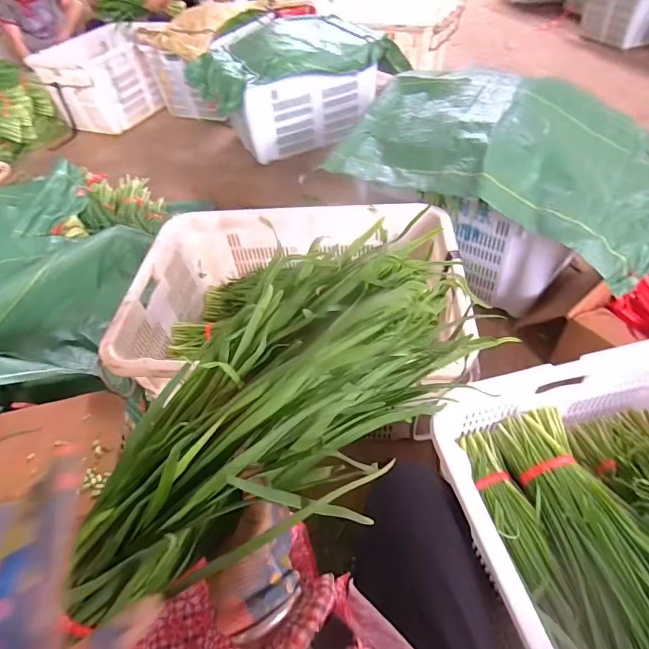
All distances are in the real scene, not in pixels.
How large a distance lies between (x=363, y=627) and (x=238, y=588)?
222mm

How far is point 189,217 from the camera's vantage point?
99.2 centimetres

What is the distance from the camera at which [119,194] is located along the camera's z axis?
147.7 centimetres

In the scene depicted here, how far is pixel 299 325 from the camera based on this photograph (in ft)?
1.126

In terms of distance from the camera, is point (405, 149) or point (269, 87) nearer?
point (405, 149)

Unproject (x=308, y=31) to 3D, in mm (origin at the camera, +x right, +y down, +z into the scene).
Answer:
(-68, -1236, 1725)

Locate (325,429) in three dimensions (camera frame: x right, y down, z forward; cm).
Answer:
(0.1, 9.2, 35.9)

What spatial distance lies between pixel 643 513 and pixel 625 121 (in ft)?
3.214

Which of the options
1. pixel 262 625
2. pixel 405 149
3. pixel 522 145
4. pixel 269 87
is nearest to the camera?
pixel 262 625

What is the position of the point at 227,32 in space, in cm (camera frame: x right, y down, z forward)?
(-45.3, -136.8, 192.0)

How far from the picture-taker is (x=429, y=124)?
1041 millimetres

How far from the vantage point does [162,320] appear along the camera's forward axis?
3.036ft

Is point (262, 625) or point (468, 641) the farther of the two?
point (468, 641)

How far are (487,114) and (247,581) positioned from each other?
1061 millimetres

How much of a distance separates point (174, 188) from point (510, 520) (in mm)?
1777

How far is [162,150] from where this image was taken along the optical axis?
2.074m

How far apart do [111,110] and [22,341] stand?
5.594ft

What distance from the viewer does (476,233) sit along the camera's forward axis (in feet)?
3.361

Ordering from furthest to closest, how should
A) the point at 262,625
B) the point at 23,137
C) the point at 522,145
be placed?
the point at 23,137
the point at 522,145
the point at 262,625

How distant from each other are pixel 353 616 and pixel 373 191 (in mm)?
1038

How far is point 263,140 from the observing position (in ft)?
5.737

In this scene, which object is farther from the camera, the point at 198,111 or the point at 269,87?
the point at 198,111

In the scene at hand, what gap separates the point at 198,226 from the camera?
101.3cm
